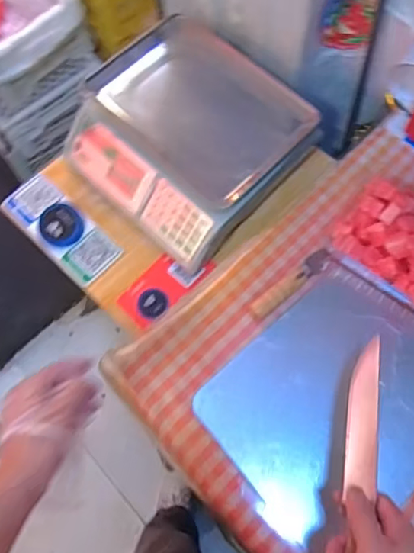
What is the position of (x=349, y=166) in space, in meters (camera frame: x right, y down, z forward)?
(0.204, -0.157, 0.746)

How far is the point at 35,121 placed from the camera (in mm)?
1332

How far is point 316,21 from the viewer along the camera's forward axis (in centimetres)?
77.7

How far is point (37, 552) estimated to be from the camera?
1.373 metres

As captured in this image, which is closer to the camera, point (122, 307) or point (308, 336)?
point (308, 336)

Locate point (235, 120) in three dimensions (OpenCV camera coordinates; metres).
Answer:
(0.049, -0.262, 0.875)

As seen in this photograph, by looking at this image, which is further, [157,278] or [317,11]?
[157,278]

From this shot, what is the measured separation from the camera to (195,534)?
1282 mm

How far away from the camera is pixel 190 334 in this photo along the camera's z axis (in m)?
0.672

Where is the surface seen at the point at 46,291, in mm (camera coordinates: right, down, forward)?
(-484, 43, 1640)

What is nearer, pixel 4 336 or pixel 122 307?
pixel 122 307

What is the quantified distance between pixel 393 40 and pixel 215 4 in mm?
302

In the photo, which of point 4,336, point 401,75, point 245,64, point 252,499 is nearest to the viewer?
point 252,499

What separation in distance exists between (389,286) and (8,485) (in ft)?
1.467

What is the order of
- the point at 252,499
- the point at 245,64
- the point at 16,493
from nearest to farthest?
the point at 16,493 < the point at 252,499 < the point at 245,64

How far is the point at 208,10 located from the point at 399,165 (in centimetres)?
42.5

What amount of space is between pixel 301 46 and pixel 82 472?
1165 millimetres

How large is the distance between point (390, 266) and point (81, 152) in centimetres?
56.0

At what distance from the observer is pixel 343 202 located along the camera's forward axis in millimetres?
713

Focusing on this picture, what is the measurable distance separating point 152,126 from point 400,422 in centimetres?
55.7

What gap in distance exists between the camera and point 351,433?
0.535 meters

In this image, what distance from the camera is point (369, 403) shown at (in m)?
0.534

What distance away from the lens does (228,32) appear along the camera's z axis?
89.3cm
